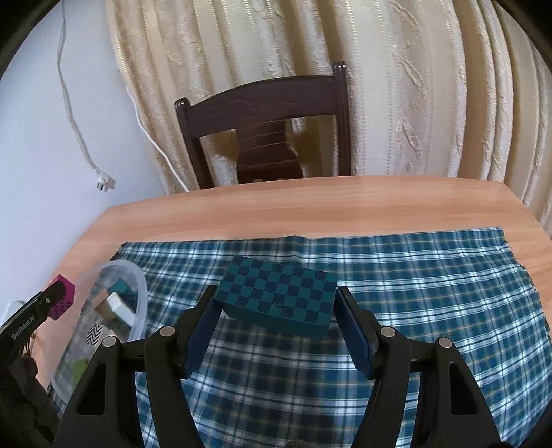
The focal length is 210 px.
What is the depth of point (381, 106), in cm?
35.0
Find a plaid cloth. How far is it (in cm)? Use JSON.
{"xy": [263, 388], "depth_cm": 13.2}
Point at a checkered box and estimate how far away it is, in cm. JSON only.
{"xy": [290, 299], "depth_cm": 9.7}
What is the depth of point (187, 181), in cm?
72.0
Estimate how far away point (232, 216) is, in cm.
33.2
